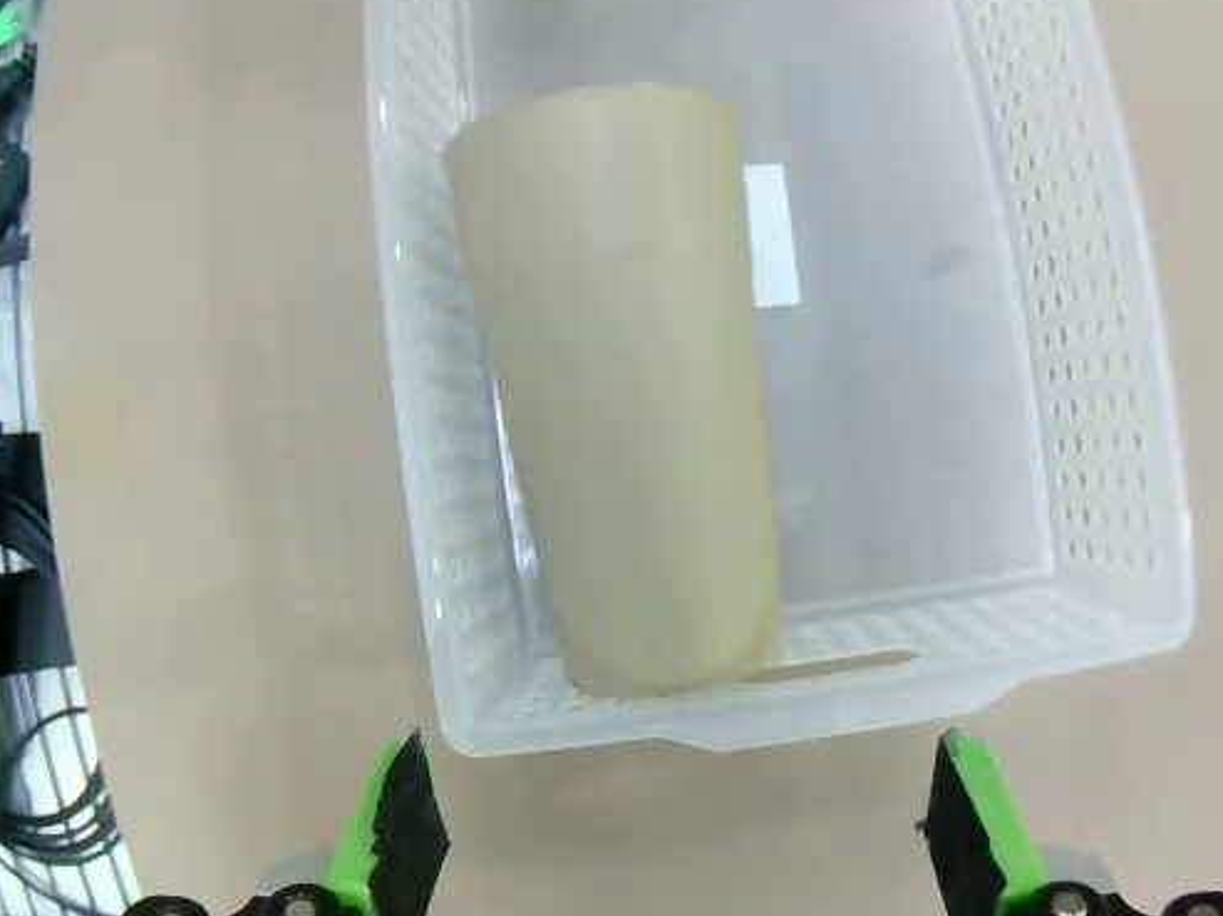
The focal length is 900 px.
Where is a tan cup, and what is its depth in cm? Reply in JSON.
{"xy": [626, 423], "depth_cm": 23.0}
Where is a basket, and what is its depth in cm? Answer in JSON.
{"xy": [1100, 373], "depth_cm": 25.8}
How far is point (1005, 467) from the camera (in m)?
0.301
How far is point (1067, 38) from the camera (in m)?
0.233
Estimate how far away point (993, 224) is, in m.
0.300
